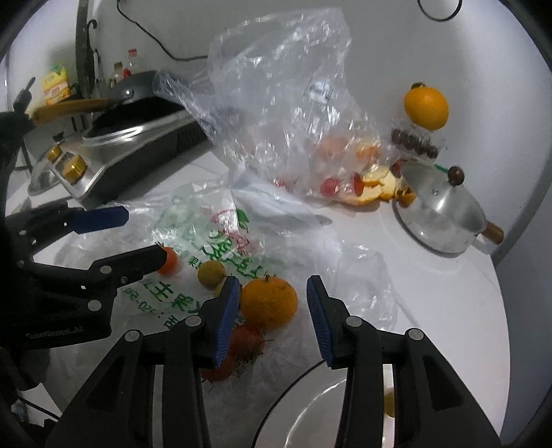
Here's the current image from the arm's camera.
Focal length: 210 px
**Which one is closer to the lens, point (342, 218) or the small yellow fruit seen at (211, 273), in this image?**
the small yellow fruit seen at (211, 273)

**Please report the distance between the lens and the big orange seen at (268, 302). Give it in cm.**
14.4 centimeters

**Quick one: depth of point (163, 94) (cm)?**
31.6 centimeters

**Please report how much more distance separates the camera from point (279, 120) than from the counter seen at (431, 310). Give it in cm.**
6.7 centimeters

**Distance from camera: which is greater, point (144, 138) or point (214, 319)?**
point (144, 138)

